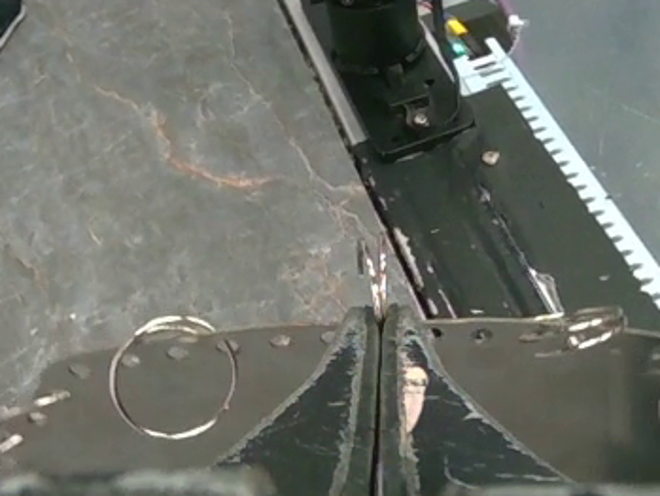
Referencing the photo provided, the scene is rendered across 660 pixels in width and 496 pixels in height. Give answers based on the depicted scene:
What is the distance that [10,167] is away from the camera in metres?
0.591

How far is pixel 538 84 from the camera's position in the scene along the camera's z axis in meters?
0.549

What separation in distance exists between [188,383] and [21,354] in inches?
14.32

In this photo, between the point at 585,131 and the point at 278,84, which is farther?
the point at 278,84

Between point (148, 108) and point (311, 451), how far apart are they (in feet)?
1.799

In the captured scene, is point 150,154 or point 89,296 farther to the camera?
point 150,154

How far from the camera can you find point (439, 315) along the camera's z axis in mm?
458

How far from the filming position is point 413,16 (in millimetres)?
537

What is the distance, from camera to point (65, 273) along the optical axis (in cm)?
52.4

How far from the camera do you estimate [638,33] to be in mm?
563

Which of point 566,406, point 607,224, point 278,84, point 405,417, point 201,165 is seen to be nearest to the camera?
point 405,417

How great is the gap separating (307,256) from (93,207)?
0.156 m

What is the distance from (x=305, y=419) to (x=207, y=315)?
396mm

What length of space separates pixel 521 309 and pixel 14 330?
0.299 m

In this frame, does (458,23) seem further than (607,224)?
Yes

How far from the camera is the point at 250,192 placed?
0.539 m

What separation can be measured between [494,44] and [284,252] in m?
0.224

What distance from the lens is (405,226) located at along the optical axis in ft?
1.633

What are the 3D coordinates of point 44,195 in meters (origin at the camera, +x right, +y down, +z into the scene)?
(-0.192, -0.036, 0.568)

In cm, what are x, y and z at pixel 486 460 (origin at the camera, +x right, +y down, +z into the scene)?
(1.6, 2.2, 8.3)

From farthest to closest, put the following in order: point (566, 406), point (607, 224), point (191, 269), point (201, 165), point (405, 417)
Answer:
point (201, 165) → point (191, 269) → point (607, 224) → point (566, 406) → point (405, 417)

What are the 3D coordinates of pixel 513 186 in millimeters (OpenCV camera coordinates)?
(114, -38, 499)

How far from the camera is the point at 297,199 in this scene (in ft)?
1.731
